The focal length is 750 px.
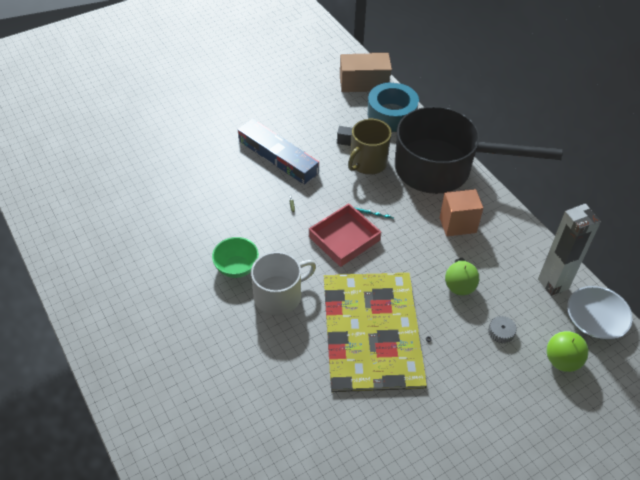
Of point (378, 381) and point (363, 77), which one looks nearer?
point (378, 381)

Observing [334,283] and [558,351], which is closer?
[558,351]

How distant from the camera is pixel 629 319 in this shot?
4.488ft

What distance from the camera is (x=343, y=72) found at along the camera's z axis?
1739 mm

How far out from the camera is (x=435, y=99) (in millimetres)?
3181

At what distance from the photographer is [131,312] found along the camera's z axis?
138.8 centimetres

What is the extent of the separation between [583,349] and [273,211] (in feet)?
2.144

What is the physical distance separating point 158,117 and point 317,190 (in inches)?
16.79

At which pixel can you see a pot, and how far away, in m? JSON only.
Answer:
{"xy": [444, 144], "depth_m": 1.673}

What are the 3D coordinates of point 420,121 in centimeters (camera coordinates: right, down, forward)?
(21.9, -25.8, 163.8)

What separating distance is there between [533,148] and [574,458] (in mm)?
610

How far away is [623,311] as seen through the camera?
1.387 meters

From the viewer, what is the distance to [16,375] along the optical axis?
2.336 meters

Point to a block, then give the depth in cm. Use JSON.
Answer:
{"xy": [364, 71], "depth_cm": 174.1}

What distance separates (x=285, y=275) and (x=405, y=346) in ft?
0.876

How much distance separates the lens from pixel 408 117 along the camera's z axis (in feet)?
5.270

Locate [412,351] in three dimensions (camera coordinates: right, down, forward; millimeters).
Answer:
(164, 197, 1331)

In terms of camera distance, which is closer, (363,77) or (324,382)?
(324,382)

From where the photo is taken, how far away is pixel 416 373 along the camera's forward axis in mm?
1303
